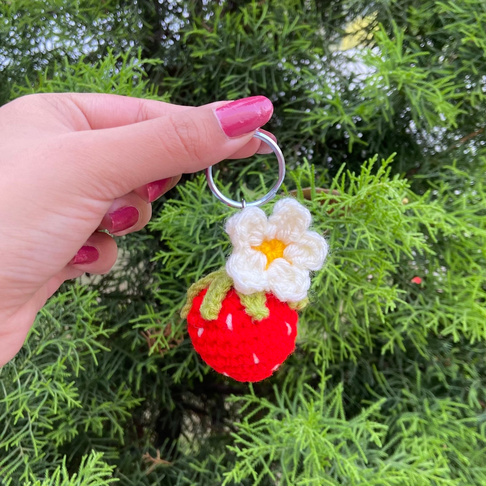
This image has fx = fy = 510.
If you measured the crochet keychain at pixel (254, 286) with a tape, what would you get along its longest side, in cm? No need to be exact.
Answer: 9
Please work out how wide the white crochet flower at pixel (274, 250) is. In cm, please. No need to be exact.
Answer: 4
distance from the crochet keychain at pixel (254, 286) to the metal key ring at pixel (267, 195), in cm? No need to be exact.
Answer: 4
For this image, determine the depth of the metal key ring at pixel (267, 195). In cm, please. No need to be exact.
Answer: 21
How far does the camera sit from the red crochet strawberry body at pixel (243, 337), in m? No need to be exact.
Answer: 0.19
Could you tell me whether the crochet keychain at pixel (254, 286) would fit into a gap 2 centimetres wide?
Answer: no
